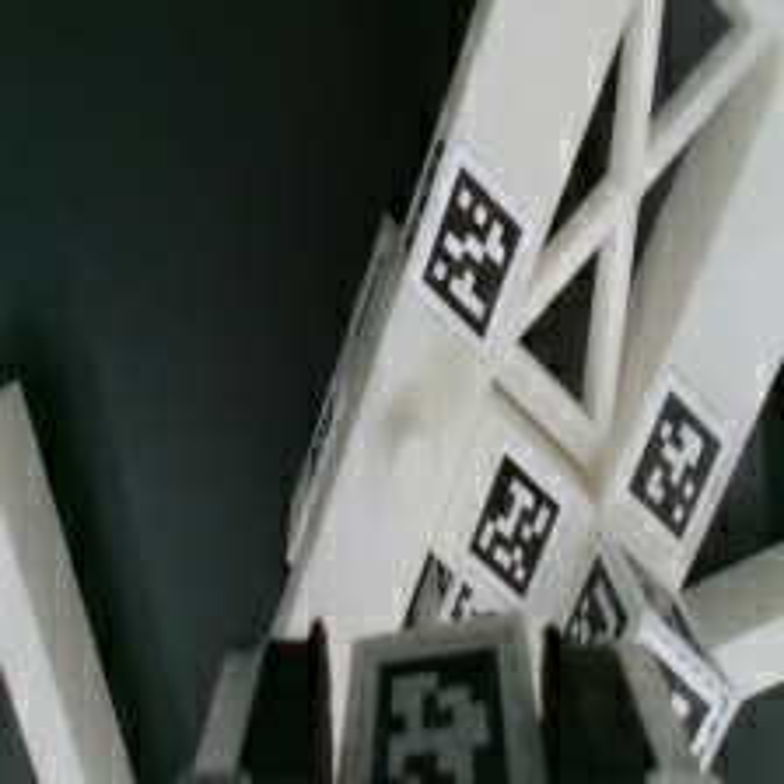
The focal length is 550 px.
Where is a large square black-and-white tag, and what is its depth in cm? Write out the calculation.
Pixel: (470, 246)
Edge pixels: (421, 231), (526, 271)
Apparent size = √((526 - 421)² + (271 - 231)²) = 112 px
Actual size ≈ 2.9 cm
Depth = focal length · actual size / apparent size = 550 · 2.9 / 112 = 14.2 cm
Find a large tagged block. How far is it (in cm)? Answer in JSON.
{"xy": [617, 600], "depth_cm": 14.5}
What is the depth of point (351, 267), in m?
0.25
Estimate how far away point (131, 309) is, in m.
0.24
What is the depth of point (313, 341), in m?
0.25
